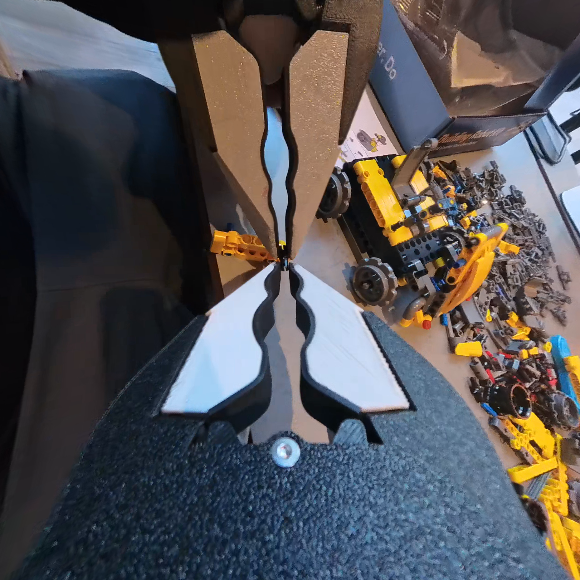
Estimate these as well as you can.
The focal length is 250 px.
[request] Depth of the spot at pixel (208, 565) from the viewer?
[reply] 38 mm
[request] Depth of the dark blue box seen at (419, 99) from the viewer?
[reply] 263 mm
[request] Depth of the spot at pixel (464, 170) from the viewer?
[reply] 342 mm
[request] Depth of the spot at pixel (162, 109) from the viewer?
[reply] 269 mm
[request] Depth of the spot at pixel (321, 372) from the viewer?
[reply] 74 mm
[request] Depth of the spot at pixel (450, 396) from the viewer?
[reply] 67 mm
